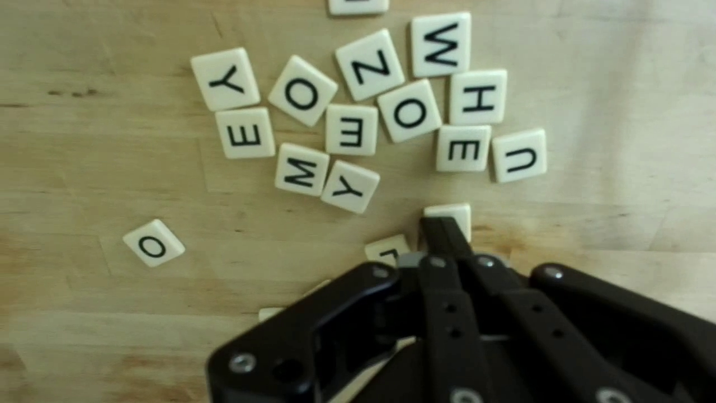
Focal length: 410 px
depth from camera for the spot at pixel (235, 98)
(Unit: metres) Roughly is fine. Just the number.
0.14

how far away is the spot at pixel (13, 134) from the camera in this shot
(Unit: metres) Roughly is fine. Just the number.
0.15

What depth does the camera see the spot at pixel (589, 45) at, in metres? Roughly is fine. Just the number.
0.14

For this image, determine the depth of the spot at pixel (395, 273). (Unit: metres) Roughly is fine. Just the number.
0.12

At what distance from the camera does the spot at pixel (433, 327) appear, in metres? Roughly is fine. Just the number.
0.09

From where the camera sits, does the spot at pixel (611, 298) lie nearer than the spot at pixel (79, 275)? (yes/no)
Yes

